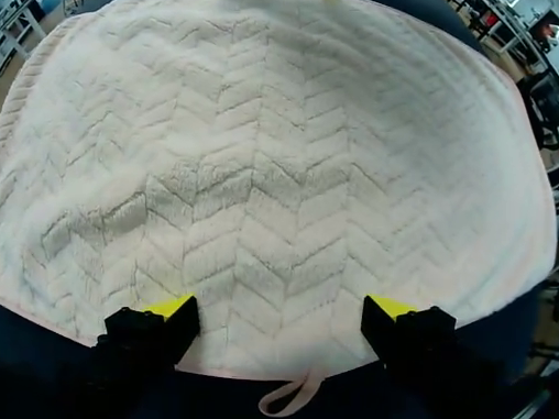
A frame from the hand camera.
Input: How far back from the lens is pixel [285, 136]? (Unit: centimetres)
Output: 12cm.
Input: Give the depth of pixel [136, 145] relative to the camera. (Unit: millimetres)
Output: 106mm.
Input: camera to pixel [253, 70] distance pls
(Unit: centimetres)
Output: Approximately 12cm.
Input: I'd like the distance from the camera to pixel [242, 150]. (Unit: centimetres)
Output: Around 11cm.
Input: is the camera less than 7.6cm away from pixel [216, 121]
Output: no
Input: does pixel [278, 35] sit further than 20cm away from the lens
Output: no
